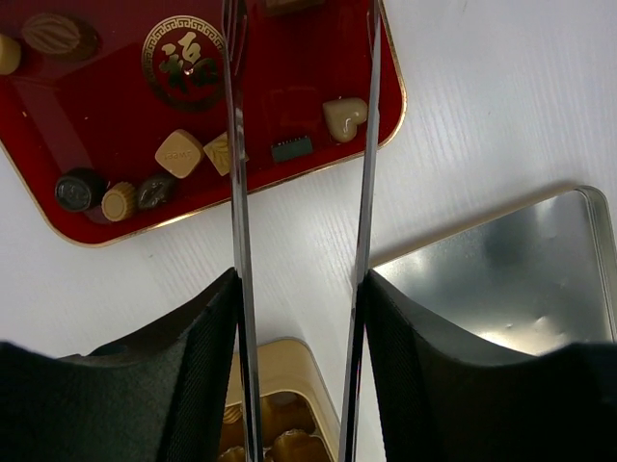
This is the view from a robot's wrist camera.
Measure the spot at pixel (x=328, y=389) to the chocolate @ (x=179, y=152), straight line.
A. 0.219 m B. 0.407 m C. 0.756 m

A

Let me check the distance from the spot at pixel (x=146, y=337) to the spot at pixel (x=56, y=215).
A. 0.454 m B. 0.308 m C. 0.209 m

C

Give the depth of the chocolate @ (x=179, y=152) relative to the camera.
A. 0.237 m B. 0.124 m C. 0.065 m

A

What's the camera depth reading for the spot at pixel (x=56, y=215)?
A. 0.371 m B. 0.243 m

B

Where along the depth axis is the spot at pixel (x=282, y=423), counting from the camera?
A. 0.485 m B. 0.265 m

B

